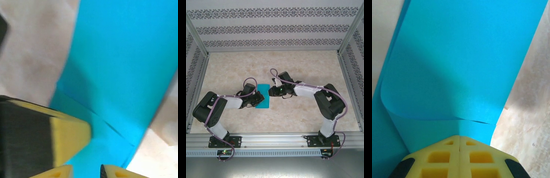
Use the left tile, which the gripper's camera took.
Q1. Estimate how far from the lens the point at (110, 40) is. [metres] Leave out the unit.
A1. 0.152

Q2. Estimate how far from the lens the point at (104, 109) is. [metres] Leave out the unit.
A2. 0.152

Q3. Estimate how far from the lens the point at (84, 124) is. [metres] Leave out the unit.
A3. 0.149

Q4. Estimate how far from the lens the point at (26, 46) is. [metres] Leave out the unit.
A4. 0.221

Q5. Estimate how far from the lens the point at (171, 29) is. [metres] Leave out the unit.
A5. 0.123

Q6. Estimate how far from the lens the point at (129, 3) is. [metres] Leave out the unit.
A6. 0.143

